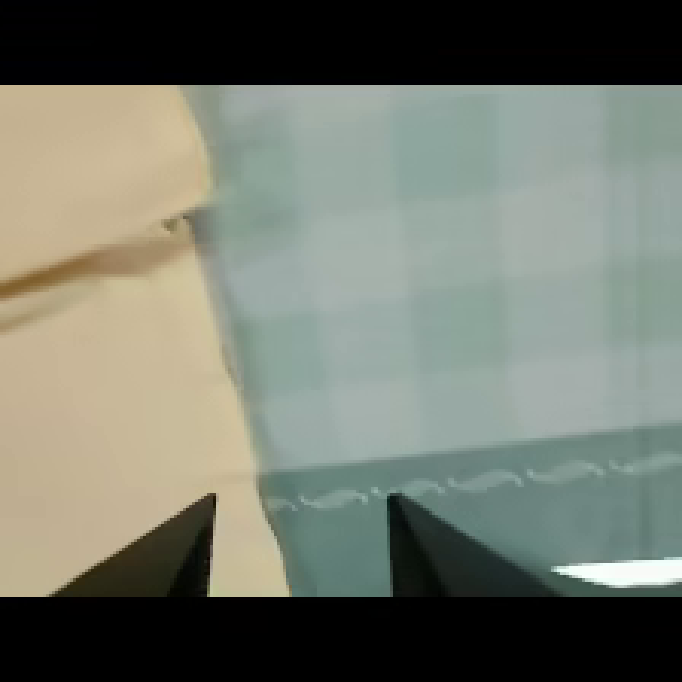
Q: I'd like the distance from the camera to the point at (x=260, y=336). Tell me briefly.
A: From the lens, the point at (x=260, y=336) is about 33.4 centimetres away.
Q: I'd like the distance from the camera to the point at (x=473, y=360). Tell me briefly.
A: From the lens, the point at (x=473, y=360) is about 32.4 centimetres away.
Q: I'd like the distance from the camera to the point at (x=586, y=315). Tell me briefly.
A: From the lens, the point at (x=586, y=315) is about 31.1 centimetres away.
